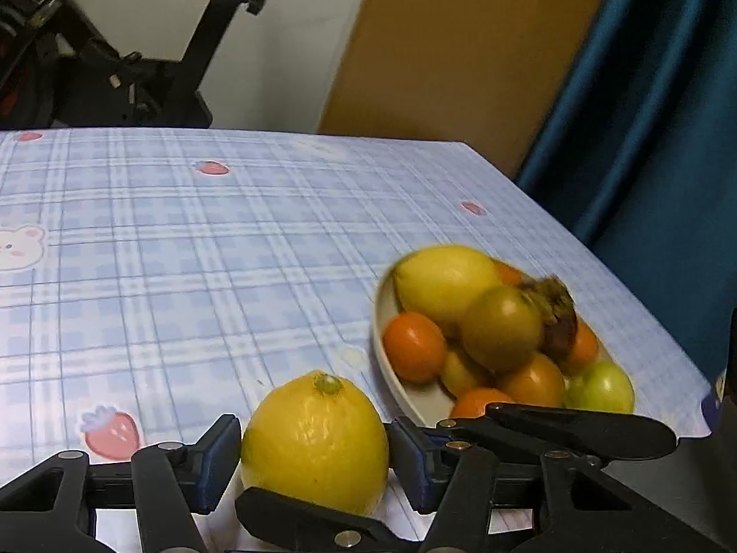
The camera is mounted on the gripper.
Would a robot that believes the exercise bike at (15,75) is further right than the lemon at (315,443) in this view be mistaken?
Yes

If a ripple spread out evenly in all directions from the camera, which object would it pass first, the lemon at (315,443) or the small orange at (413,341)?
The lemon

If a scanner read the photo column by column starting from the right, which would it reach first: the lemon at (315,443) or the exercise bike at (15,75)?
The lemon

